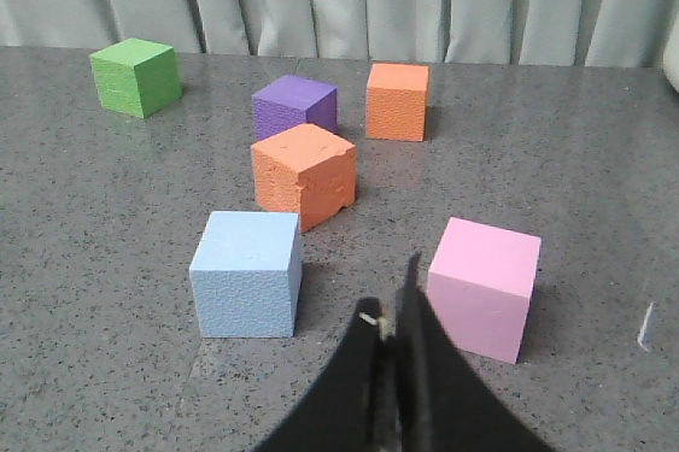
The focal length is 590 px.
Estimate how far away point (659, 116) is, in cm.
68.2
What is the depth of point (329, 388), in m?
0.08
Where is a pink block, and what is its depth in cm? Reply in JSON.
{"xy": [484, 265], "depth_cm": 36.6}
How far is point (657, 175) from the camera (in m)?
0.57
